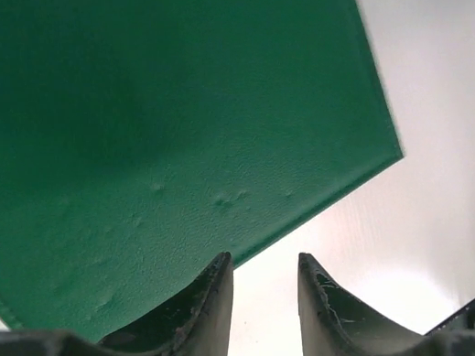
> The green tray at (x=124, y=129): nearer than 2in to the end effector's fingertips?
nope
